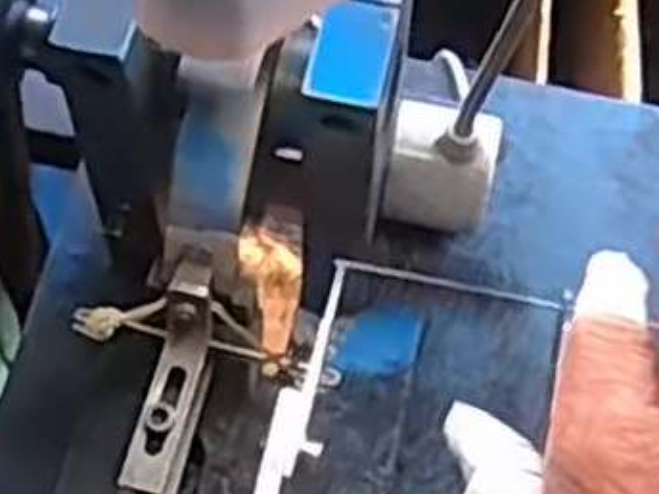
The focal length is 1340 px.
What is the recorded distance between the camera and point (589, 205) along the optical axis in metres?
0.486

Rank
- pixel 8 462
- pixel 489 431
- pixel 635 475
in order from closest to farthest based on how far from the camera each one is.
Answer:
pixel 635 475 → pixel 489 431 → pixel 8 462

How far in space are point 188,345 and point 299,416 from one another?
0.057 m

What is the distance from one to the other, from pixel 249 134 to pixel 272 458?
88 mm

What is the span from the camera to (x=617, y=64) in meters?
0.917

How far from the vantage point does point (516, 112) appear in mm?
506

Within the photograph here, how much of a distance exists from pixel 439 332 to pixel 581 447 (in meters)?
0.184

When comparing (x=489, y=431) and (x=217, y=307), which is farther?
(x=217, y=307)

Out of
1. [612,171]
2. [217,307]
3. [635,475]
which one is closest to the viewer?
[635,475]

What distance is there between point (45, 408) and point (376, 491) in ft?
0.349

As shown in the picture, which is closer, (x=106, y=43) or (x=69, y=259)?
(x=106, y=43)

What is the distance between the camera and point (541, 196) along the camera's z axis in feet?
1.597

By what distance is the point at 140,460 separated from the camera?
0.354 m

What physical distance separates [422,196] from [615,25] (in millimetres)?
550

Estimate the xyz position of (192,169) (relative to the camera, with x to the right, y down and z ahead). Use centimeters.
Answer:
(-3.7, -2.1, 35.9)

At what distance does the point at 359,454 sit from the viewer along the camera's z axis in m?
0.424

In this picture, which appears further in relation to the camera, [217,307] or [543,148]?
[543,148]

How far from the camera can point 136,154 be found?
0.398 metres

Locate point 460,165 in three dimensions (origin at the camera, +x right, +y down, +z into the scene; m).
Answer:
(0.041, -0.026, 0.418)

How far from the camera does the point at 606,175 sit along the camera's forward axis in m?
0.491

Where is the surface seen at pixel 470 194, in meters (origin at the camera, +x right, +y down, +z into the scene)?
(0.044, -0.017, 0.421)

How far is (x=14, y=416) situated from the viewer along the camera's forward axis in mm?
418

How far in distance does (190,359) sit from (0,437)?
0.279 ft
